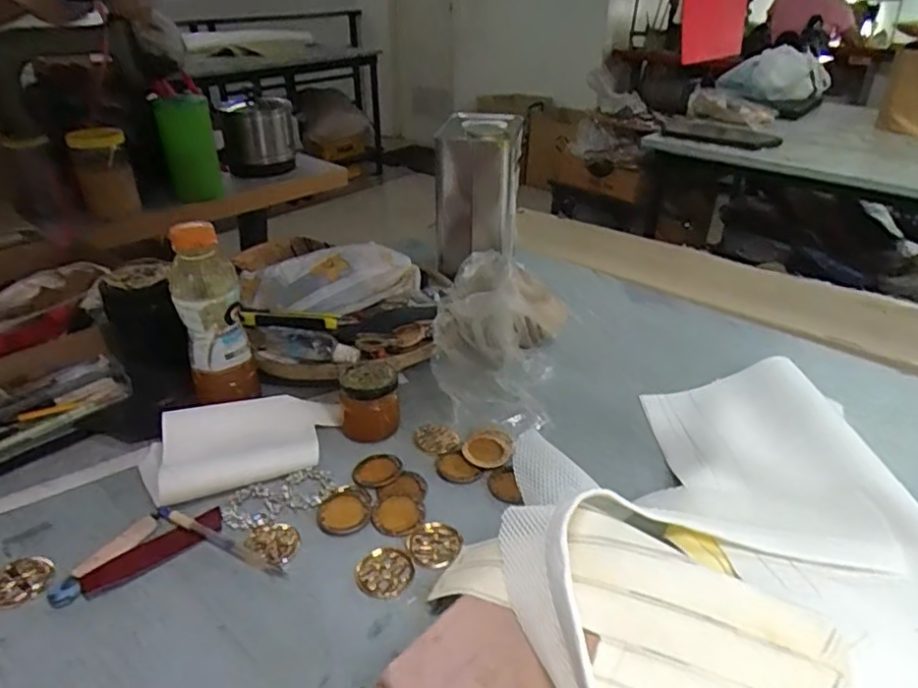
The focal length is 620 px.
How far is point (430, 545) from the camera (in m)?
0.528
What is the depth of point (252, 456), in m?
0.604
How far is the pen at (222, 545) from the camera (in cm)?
52.9
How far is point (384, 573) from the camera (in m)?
0.504
